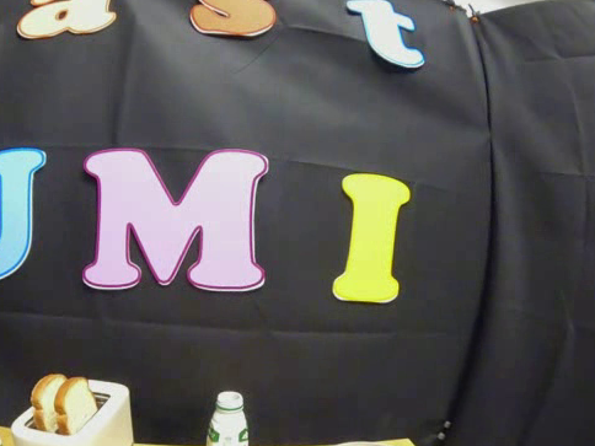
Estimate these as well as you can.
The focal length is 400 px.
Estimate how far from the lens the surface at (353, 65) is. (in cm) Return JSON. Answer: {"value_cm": 88.8}
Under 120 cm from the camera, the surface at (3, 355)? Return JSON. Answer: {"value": true}
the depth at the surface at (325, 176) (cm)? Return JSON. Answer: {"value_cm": 83.2}
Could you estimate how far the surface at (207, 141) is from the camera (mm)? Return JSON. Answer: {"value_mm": 761}
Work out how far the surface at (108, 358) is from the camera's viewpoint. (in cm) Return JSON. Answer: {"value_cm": 66.2}
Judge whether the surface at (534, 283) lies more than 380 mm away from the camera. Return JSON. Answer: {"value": true}
